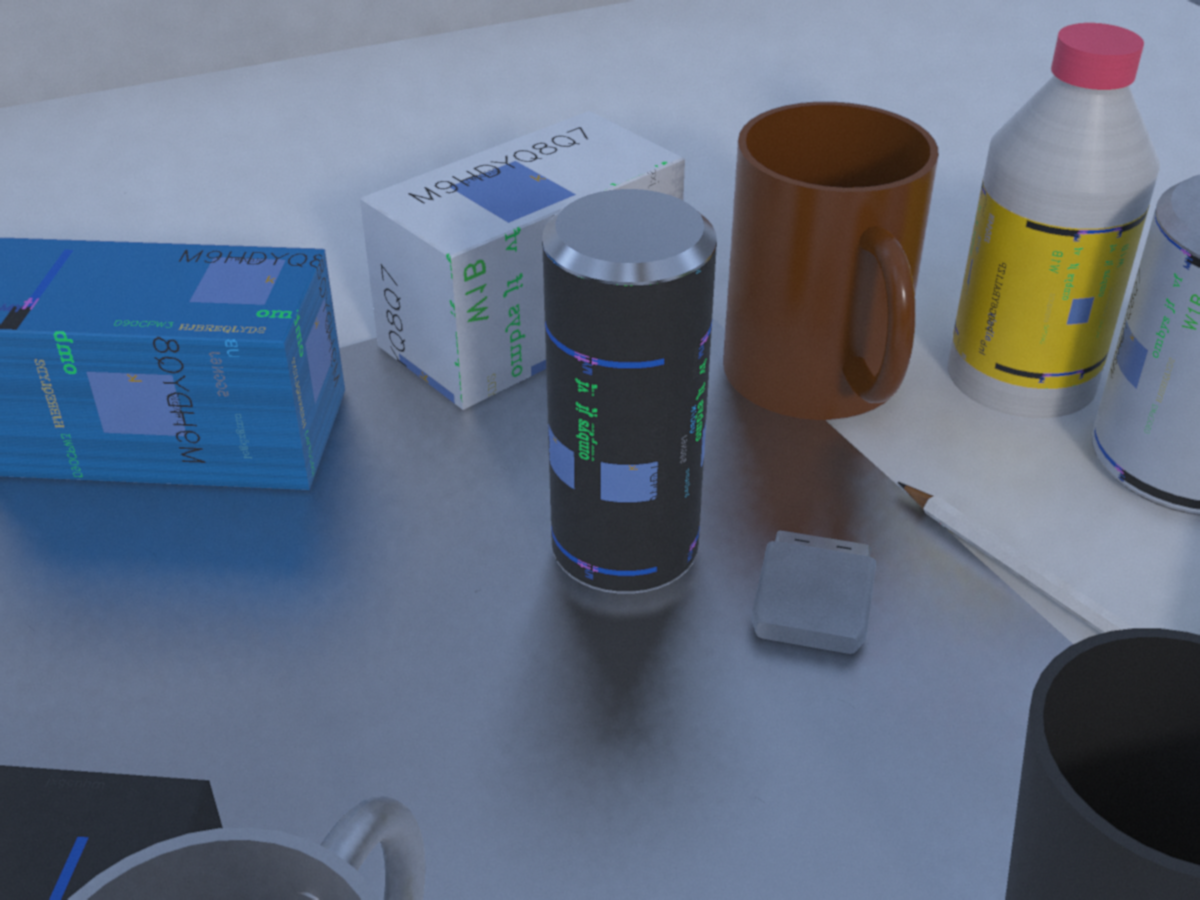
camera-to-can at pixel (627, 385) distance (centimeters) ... 42
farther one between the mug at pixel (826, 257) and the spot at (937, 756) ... mug at pixel (826, 257)
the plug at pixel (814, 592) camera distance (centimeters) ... 47
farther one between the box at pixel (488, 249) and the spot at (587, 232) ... box at pixel (488, 249)
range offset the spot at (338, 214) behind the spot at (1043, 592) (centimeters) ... 22
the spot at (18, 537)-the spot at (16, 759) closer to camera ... spot at (16, 759)
